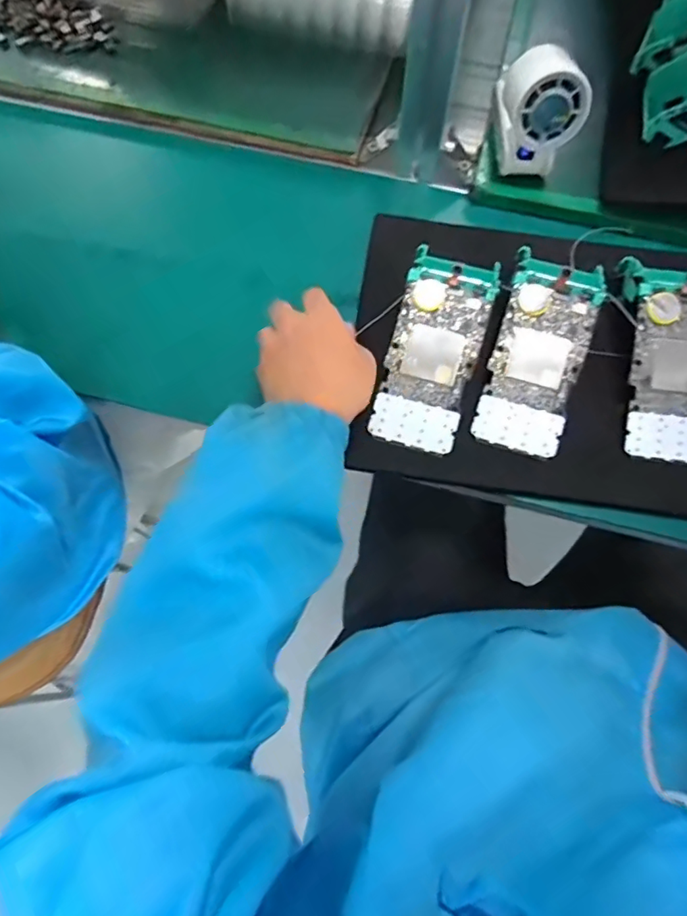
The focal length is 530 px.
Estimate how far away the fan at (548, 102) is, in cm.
46.4
